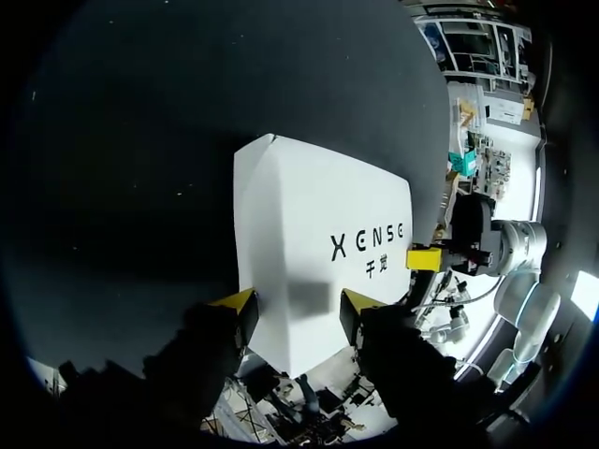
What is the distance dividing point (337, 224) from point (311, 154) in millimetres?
44

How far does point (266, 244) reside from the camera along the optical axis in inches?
4.00

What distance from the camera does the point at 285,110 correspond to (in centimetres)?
13.5

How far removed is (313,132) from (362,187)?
64 millimetres

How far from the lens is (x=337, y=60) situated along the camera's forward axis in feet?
0.484

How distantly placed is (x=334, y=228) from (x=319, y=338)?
69 millimetres

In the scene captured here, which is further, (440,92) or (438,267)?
(440,92)

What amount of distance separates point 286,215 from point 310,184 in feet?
0.073

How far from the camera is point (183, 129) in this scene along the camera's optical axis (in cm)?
9.5

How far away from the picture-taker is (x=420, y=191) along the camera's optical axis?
36.6cm

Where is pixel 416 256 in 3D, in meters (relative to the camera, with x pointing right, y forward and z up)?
(0.132, 0.197, -0.042)

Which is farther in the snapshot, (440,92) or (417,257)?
(440,92)

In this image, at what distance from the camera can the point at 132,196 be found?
0.085m

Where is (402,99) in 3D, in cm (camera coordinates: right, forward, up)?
(16.2, 24.2, 19.2)

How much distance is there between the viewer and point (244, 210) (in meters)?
0.113

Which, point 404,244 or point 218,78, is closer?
point 218,78

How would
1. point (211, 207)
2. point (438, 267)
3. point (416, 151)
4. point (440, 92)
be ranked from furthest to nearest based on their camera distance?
point (440, 92)
point (416, 151)
point (438, 267)
point (211, 207)

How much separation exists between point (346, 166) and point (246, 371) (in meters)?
1.159

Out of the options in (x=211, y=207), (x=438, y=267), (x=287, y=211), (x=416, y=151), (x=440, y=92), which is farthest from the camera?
(x=440, y=92)

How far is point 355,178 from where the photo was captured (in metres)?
0.132

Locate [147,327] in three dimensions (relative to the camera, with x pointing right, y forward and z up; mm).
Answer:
(-121, 103, -85)

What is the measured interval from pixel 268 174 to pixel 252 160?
0.017 m

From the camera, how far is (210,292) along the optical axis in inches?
5.30
